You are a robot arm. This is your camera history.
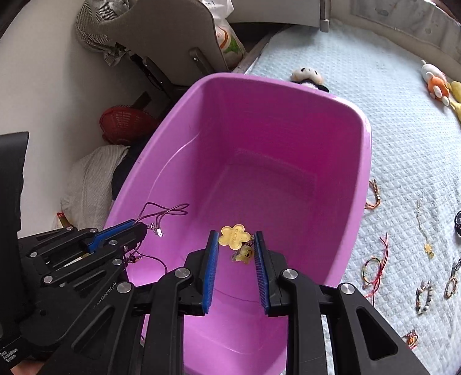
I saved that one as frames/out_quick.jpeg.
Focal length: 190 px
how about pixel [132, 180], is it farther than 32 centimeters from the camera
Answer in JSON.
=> {"value": false}
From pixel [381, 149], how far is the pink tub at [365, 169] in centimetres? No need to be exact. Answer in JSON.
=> {"value_cm": 28}
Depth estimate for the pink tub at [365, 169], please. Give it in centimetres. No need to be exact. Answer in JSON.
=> {"value_cm": 15}
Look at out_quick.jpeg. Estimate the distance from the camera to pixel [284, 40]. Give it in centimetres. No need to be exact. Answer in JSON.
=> {"value_cm": 53}
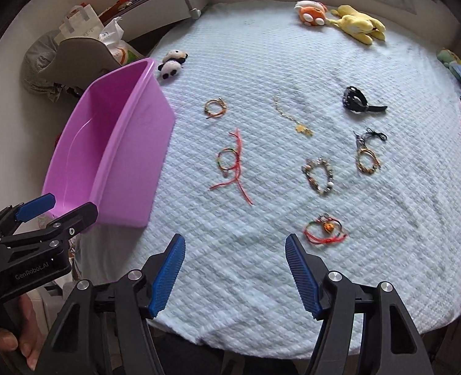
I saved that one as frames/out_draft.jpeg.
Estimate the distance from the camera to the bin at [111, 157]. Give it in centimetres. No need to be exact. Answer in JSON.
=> {"value_cm": 24}
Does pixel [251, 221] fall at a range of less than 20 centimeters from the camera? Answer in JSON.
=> {"value": false}
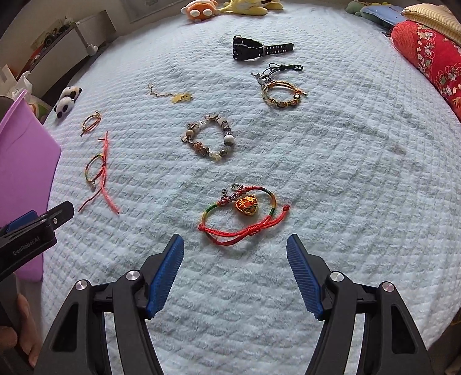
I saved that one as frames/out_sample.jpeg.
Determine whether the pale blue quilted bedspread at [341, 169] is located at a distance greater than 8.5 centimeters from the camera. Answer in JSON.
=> {"value": true}
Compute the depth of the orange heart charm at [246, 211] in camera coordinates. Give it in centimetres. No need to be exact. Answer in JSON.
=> {"value_cm": 17}
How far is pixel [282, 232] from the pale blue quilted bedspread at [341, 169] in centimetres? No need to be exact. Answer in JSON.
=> {"value_cm": 10}
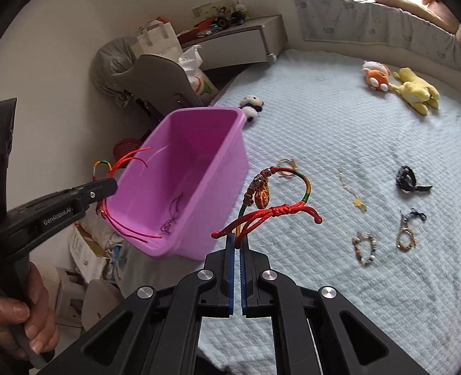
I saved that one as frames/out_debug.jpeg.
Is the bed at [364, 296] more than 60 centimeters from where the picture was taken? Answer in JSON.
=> {"value": false}
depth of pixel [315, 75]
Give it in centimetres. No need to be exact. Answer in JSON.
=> {"value_cm": 71}
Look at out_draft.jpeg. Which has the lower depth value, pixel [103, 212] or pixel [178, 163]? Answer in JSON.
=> {"value": "pixel [103, 212]"}
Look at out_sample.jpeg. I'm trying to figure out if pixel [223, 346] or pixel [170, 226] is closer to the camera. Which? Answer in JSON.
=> {"value": "pixel [223, 346]"}
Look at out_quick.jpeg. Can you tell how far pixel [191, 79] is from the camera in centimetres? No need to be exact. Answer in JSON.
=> {"value_cm": 67}
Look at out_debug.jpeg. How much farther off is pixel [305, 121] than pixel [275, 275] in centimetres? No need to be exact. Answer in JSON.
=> {"value_cm": 49}
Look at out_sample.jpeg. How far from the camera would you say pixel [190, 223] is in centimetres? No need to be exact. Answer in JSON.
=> {"value_cm": 18}
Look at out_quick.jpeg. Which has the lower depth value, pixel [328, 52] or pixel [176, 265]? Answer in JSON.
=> {"value": "pixel [176, 265]"}
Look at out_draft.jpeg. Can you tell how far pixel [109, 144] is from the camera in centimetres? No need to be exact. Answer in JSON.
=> {"value_cm": 24}
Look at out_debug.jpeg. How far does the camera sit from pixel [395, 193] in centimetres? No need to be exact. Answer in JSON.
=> {"value_cm": 35}
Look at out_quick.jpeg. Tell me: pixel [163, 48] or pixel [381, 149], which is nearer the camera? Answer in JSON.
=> {"value": "pixel [381, 149]"}
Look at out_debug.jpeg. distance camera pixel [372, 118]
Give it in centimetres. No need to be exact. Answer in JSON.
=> {"value_cm": 49}
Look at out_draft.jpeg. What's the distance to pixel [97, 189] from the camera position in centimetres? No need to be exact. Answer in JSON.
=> {"value_cm": 22}
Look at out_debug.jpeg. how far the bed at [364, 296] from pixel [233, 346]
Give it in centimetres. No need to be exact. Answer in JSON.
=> {"value_cm": 30}
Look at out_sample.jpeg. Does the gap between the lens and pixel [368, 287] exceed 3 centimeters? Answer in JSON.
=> {"value": true}
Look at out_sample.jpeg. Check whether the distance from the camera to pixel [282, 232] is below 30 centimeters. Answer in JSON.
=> {"value": true}
